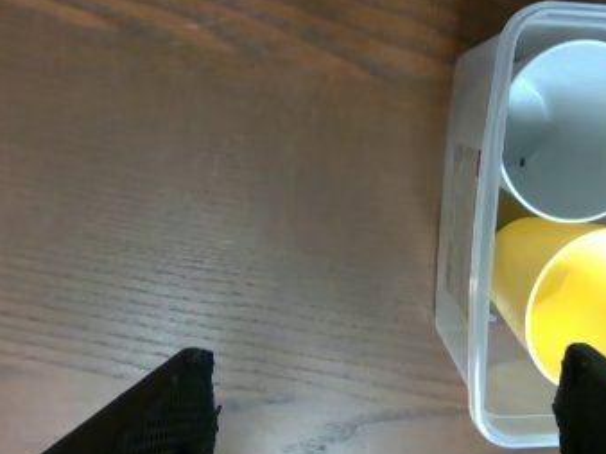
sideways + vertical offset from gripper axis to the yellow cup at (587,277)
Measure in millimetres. 111 millimetres to the right and 112 millimetres down
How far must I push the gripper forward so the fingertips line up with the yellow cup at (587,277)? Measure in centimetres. 17.7 centimetres
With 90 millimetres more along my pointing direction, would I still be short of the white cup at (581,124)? yes
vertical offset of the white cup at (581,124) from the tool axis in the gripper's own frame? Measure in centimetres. 3.8 centimetres down
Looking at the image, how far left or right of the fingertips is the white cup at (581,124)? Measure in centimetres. 10.5 centimetres to the right
